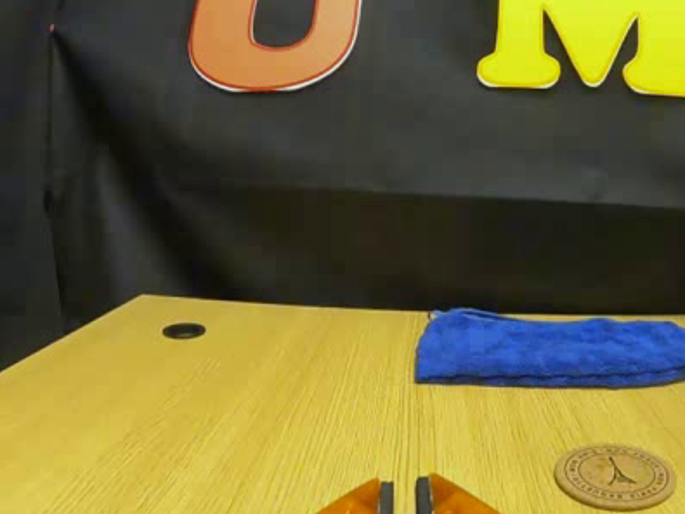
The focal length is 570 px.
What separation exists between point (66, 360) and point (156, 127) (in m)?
0.40

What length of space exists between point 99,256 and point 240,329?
338 mm

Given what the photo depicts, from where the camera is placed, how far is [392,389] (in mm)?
468

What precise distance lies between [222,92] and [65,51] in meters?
0.33

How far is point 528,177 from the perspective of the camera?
61.4 centimetres

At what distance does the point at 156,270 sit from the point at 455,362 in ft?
1.58

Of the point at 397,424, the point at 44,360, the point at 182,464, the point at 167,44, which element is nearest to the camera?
the point at 182,464

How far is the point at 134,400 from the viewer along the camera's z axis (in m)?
0.43

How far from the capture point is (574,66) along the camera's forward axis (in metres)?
0.58

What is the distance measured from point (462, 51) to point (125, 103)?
1.591ft

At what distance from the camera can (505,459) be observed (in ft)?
1.14

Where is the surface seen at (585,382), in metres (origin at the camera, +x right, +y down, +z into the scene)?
(0.218, 0.132, 0.452)

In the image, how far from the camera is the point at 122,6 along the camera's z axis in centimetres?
73.7

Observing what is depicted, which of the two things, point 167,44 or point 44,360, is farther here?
point 167,44

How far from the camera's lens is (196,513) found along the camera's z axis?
288 mm

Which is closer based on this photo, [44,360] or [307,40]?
[44,360]

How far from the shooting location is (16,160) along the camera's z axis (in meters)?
0.72

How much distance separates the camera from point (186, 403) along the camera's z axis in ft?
1.41

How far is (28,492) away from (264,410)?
8.07 inches

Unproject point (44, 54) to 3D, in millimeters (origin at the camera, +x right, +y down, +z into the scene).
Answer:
(-499, -366, 744)

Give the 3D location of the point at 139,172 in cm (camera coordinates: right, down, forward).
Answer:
(-29.9, -13.7, 75.4)

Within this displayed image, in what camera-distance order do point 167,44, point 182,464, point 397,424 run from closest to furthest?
point 182,464 → point 397,424 → point 167,44

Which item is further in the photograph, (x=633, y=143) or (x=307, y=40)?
(x=307, y=40)
